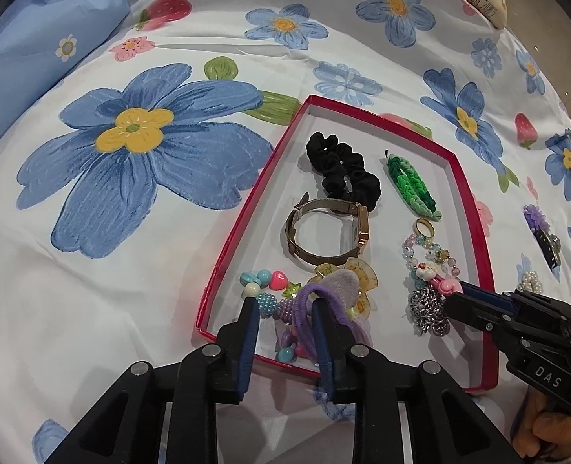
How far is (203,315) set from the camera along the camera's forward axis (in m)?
0.111

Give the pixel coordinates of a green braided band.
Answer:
(412, 183)

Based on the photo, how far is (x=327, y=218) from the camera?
0.190 meters

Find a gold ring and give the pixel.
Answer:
[424,227]

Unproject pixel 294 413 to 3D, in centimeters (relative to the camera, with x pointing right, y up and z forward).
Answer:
(0.5, -9.4, 10.0)

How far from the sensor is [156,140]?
19.0cm

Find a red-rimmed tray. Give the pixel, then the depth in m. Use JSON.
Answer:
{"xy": [233, 252], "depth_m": 0.145}

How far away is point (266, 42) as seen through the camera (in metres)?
0.302

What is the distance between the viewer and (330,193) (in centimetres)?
19.5

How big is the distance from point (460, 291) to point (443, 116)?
391 mm

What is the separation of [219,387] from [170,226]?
0.377 ft

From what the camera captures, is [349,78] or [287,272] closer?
[287,272]

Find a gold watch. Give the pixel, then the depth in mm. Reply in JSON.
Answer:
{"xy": [327, 232], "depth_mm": 181}

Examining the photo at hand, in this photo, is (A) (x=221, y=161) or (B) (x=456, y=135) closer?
(A) (x=221, y=161)

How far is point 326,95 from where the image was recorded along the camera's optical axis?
31.1 centimetres

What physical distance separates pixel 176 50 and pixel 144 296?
369 mm

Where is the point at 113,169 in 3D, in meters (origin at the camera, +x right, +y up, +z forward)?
(-0.147, 0.056, 0.165)

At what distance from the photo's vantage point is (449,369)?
130 mm

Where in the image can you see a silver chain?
[427, 309]

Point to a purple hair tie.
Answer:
(304,295)

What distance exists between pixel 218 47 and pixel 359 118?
24.6cm

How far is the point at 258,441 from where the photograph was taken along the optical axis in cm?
9.0

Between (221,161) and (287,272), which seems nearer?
(287,272)
